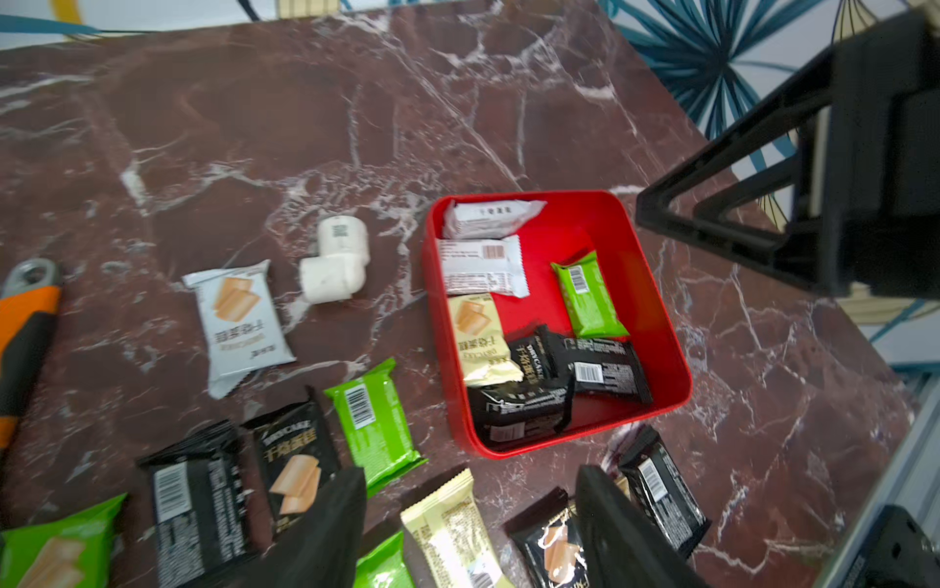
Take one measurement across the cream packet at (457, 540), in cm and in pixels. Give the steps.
Real span ≈ 4.4 cm
Edges: (424, 553), (486, 529)
Span in pixels = √((486 − 424)² + (553 − 529)²) = 66 px
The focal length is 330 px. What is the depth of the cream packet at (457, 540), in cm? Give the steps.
Distance = focal length × real span ÷ span in pixels = 330 × 4.4 ÷ 66 = 22.0 cm
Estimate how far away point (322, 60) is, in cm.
35.8
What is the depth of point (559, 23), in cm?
48.7
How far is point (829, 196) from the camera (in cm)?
9.3
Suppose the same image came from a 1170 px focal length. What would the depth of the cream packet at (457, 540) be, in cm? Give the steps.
Distance = focal length × real span ÷ span in pixels = 1170 × 4.4 ÷ 66 = 78.0 cm
